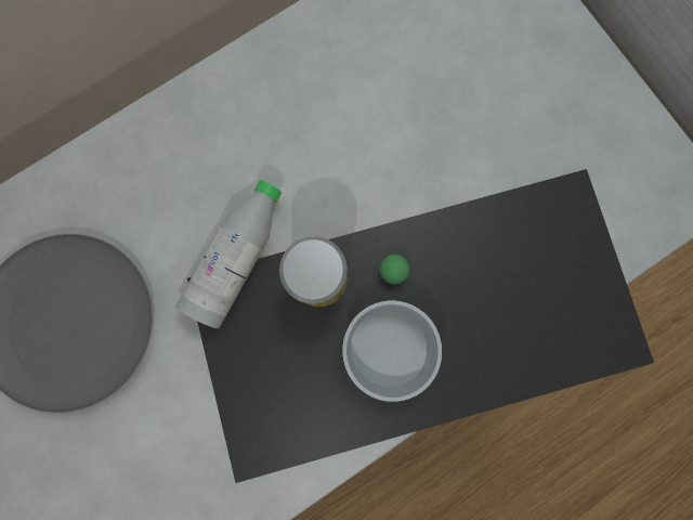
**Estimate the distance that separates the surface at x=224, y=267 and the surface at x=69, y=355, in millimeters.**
approx. 226 mm

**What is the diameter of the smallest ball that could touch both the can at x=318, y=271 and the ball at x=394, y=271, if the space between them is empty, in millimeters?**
approx. 39 mm

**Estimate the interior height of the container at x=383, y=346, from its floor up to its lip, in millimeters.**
approx. 44 mm

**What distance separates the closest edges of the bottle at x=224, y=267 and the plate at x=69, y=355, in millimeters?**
approx. 34 mm

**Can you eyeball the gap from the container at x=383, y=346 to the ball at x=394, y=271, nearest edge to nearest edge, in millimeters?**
approx. 23 mm

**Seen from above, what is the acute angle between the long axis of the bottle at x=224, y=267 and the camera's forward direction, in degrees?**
approx. 29°

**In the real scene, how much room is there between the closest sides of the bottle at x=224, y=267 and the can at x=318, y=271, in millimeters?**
approx. 41 mm

